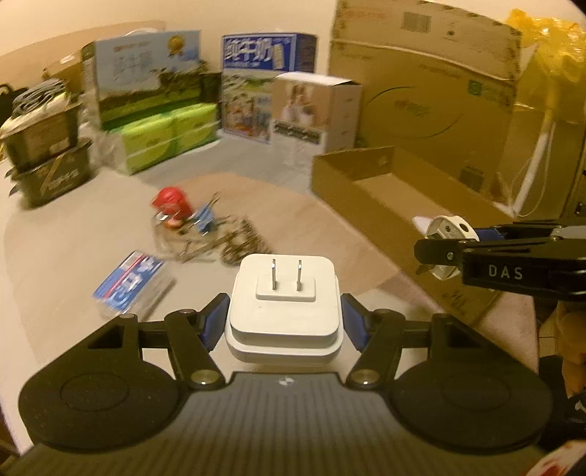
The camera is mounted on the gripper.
**Is the square white charger at <284, 308>'s width bigger than 1 inch? Write 1 for yes and 0 for no.**
1

